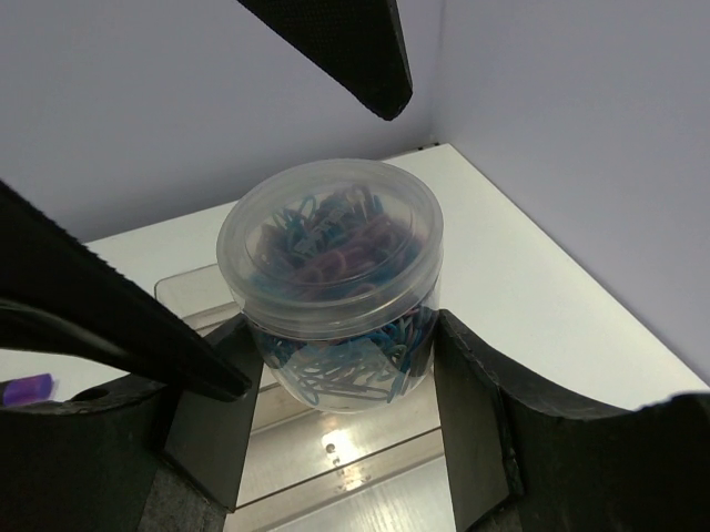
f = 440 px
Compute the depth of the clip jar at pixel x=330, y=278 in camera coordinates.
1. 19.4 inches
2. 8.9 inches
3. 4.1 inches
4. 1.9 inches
3
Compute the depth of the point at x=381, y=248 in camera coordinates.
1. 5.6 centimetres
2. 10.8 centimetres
2
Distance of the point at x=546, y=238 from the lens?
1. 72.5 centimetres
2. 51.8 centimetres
2
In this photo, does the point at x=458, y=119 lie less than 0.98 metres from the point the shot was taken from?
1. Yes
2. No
1
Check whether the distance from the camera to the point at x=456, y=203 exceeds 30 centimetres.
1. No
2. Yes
2
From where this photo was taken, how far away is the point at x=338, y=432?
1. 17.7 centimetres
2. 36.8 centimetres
2
